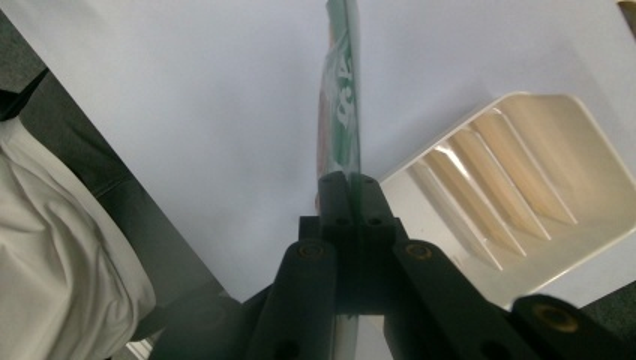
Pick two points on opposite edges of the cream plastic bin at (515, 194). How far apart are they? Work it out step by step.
Physical size: about 15.0 cm
Opposite edges: (463, 122), (563, 271)
Size in the image = sqrt((563 - 463)^2 + (271 - 122)^2) = 179 px
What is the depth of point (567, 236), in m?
0.288
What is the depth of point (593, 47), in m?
0.310
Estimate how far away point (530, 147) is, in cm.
32.3
